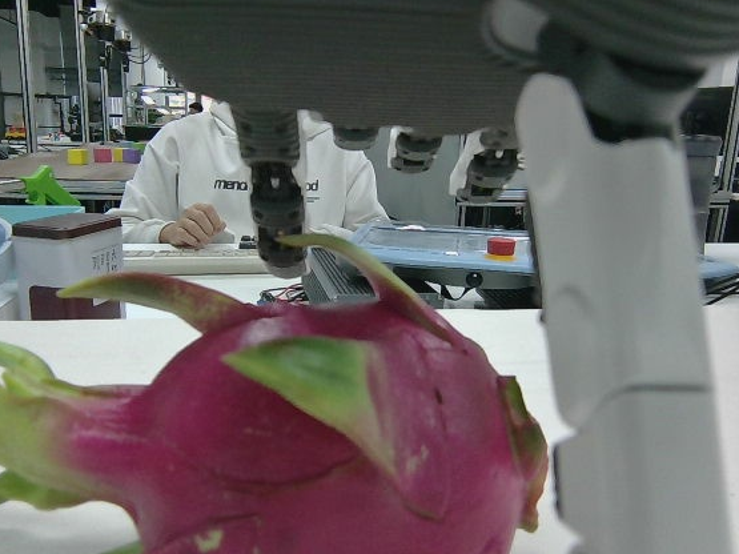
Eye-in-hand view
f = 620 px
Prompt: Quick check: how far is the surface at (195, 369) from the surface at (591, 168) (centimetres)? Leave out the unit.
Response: 10.5

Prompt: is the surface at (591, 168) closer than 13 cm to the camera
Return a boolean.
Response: true

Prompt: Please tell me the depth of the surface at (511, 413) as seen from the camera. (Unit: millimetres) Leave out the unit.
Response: 169

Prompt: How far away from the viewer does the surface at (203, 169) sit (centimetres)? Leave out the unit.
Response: 135.2

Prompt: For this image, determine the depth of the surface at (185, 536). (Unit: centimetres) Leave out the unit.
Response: 13.8

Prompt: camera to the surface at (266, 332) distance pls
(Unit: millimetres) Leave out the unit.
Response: 156

